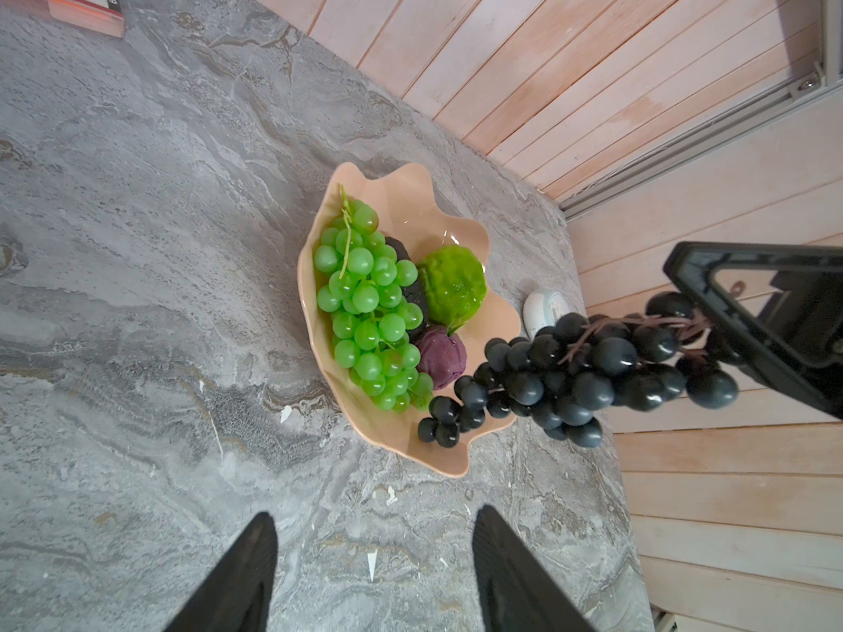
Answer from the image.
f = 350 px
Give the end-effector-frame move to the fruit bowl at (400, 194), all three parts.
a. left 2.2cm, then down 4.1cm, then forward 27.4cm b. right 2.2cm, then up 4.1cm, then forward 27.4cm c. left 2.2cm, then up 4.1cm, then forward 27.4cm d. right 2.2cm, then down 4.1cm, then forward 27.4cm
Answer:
b
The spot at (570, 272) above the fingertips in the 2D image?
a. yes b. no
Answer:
a
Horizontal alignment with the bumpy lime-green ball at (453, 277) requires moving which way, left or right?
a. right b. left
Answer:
a
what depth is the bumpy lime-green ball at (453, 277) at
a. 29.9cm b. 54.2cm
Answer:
a
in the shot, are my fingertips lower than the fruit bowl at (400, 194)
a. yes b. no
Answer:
a
